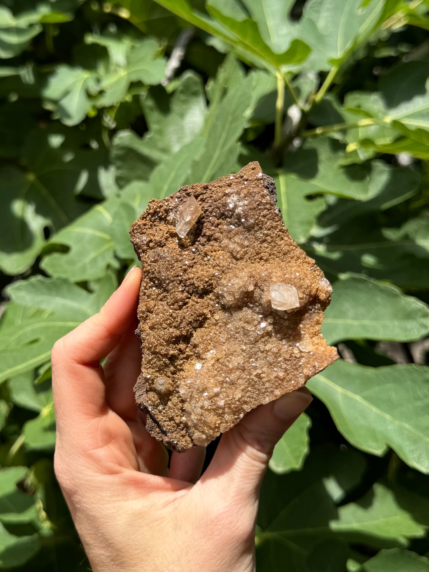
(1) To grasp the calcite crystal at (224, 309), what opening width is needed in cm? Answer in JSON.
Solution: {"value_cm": 7.4}
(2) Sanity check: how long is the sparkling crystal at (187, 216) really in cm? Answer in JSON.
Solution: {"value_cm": 1.7}
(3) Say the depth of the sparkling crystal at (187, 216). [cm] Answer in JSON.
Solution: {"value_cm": 27.1}
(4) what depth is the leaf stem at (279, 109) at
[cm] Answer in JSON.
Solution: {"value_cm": 38.8}
